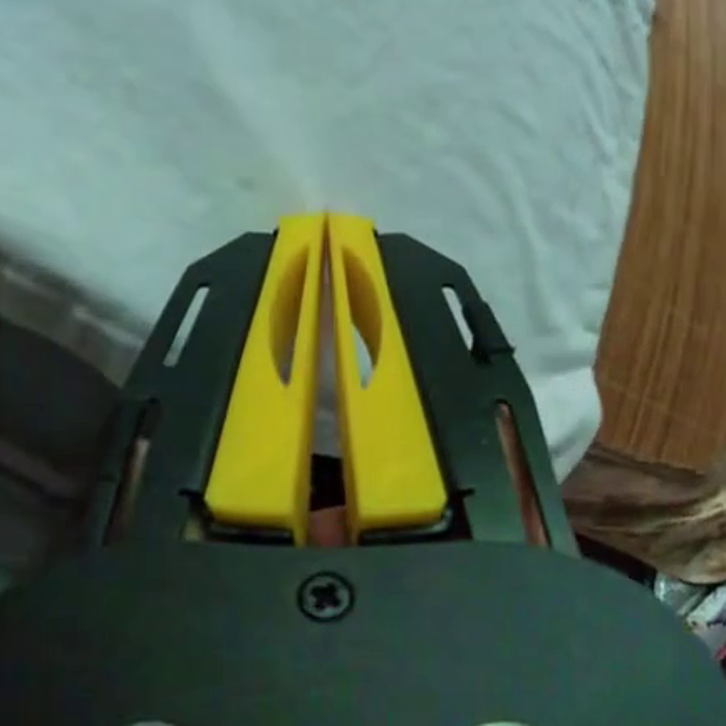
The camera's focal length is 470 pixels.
Of the surface at (99, 233) and the surface at (532, 292), the shallower in depth is the surface at (99, 233).
From where the picture was taken, the surface at (217, 570) is about 5 centimetres away.
The surface at (532, 292) and the surface at (217, 570) are 21 centimetres apart.
